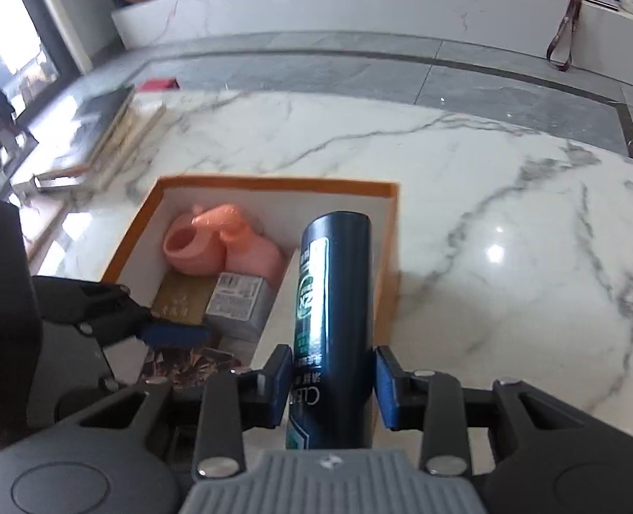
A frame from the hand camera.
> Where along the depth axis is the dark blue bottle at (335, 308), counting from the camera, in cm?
Approximately 13.8 centimeters.
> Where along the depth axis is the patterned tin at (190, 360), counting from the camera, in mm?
322 millimeters.
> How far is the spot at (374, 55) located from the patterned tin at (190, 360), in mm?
I get 1458 millimeters.
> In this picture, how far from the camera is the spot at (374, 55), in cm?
Depth: 141.4 centimeters.
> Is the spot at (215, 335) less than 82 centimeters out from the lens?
yes
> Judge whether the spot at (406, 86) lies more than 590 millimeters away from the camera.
yes
